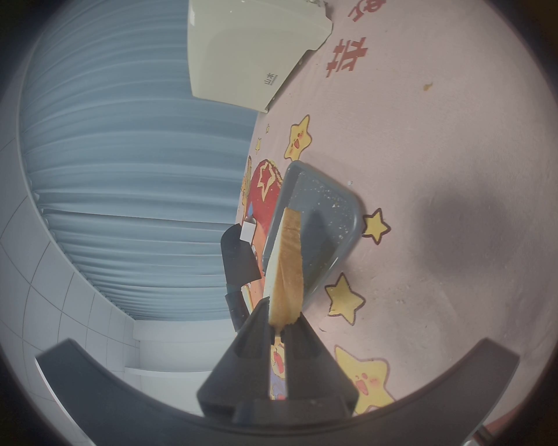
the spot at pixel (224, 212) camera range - 112 cm
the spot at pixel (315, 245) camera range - 12 cm
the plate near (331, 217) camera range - 10 cm
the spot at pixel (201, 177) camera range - 91 cm
